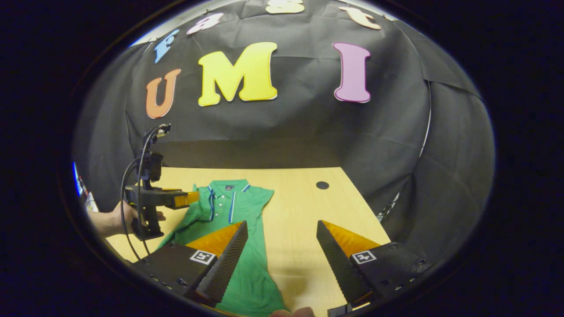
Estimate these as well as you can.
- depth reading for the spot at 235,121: 51 centimeters
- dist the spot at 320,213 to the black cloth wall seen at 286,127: 37 centimeters
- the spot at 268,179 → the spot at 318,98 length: 42 centimeters
